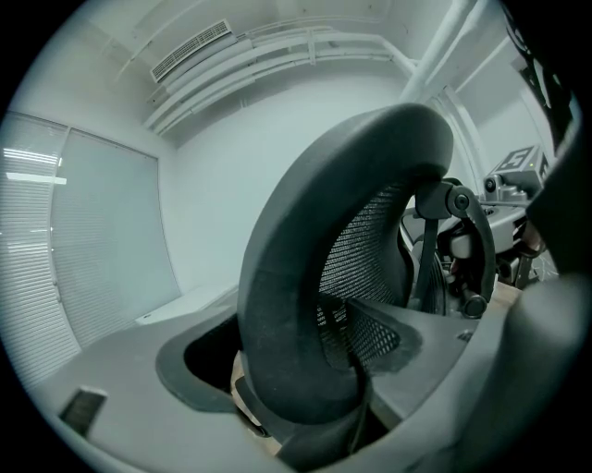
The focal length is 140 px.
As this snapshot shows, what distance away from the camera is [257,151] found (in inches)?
48.99

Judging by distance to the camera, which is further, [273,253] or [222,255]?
[222,255]

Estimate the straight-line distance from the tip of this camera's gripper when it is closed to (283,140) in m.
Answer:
1.469

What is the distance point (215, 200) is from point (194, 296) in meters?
0.978

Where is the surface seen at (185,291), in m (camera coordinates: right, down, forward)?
(-1.192, 0.611, 1.229)

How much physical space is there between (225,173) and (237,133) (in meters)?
0.482

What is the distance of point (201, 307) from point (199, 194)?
1.200m

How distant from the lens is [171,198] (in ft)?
4.304

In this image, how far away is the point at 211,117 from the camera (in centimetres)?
131.5

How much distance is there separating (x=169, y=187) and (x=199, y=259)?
3.153 ft

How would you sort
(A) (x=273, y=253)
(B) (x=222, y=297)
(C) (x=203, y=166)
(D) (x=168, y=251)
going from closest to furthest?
(A) (x=273, y=253) < (B) (x=222, y=297) < (D) (x=168, y=251) < (C) (x=203, y=166)

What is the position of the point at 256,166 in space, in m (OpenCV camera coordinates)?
(-0.373, -0.672, 1.252)

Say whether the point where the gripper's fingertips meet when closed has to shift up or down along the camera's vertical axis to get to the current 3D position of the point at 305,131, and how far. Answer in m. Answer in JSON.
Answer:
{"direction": "up", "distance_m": 1.063}

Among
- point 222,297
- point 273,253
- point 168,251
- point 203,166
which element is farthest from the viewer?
point 203,166

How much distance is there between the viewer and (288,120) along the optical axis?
3.881 ft

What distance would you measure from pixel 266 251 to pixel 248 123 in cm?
178.7

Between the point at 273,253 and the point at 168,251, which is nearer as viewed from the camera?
the point at 273,253

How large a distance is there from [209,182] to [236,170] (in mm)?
354

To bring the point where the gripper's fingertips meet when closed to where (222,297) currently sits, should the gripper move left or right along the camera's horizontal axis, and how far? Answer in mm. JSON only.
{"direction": "left", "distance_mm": 588}

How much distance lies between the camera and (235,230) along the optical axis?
1.312m

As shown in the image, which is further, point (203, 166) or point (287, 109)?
point (203, 166)

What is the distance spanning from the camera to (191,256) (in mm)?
1412

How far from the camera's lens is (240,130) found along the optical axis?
49.76 inches

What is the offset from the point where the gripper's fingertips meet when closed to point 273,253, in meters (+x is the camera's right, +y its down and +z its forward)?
(-0.018, -0.045, -0.044)

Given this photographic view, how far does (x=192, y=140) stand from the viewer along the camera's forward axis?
1367 millimetres

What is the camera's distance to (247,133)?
1.253m

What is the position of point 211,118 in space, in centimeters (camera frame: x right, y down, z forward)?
(-107.6, -150.8, 131.6)
